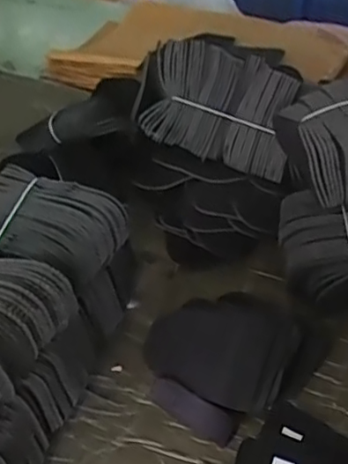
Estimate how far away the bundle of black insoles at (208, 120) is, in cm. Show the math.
Edges: (134, 115), (287, 163)
Real size: about 22.4 cm
Apparent size = sqrt((287 - 134)^2 + (163 - 115)^2) = 160 px
Focal length: about 590 px
Depth = focal length * real size / apparent size = 590 * 22.4 / 160 = 82.6 cm
